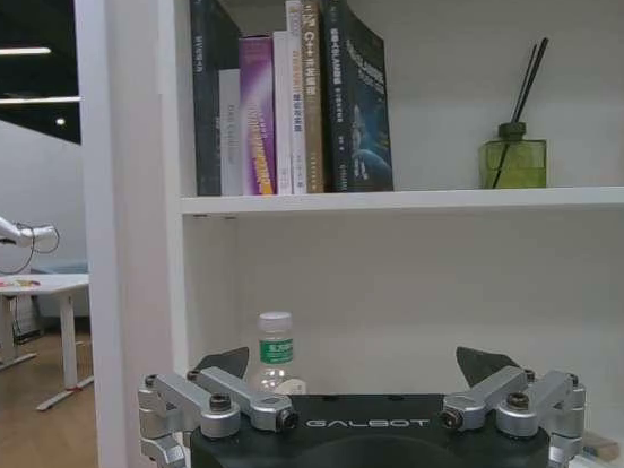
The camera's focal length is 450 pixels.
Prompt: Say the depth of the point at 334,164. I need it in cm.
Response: roughly 54.4 cm

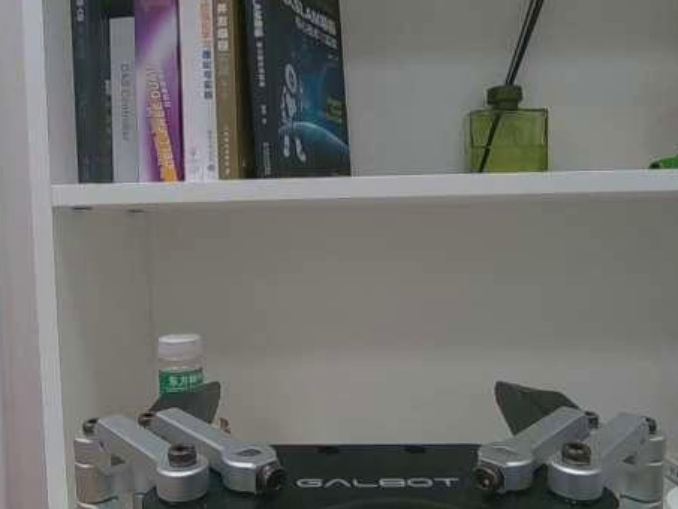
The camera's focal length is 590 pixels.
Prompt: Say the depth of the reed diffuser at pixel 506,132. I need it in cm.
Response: roughly 68.4 cm

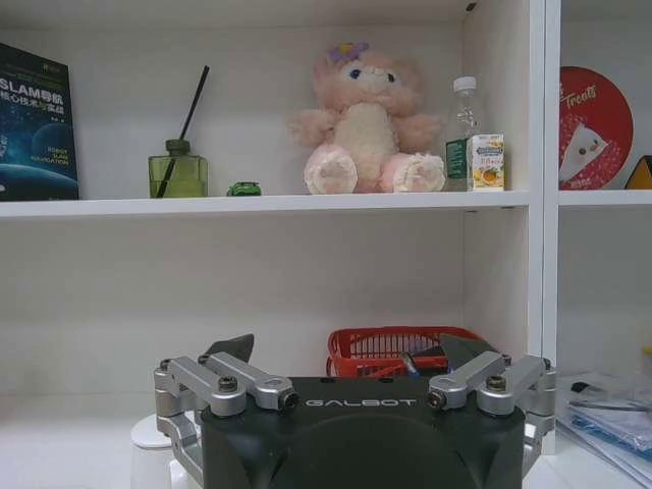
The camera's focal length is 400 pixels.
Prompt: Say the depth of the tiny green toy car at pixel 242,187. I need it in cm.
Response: roughly 53.2 cm

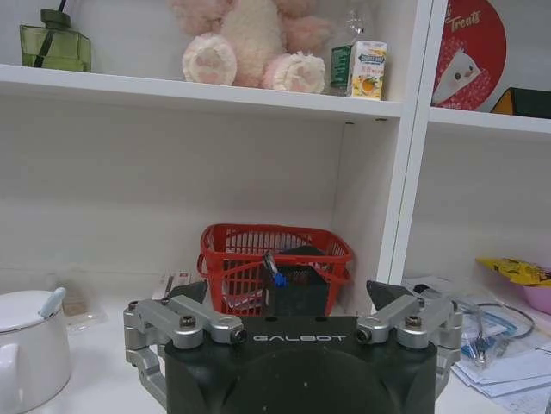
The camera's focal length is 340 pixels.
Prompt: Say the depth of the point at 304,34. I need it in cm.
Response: roughly 51.8 cm

